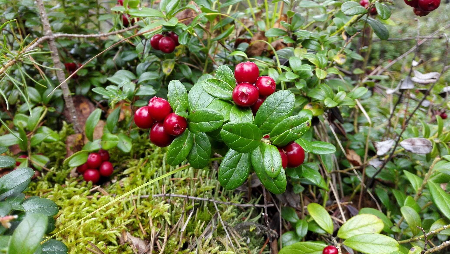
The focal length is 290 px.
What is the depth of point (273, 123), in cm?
9.1
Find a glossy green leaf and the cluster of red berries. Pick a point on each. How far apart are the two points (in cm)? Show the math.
Glossy green leaf: pixel (360, 225), depth ~ 11.9 cm
Cluster of red berries: pixel (160, 121), depth ~ 9.7 cm
Difference in the image plane ~ 8.8 cm
Depth difference = 11.9 - 9.7 = 2.2 cm
Distance = sqrt(difference in the image plane**2 + depth difference**2) = sqrt(8.8**2 + 2.2**2) = 9.1 cm
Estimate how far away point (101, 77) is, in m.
0.179
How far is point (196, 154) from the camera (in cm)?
9.6
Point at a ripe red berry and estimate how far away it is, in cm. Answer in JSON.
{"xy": [245, 94], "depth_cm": 8.9}
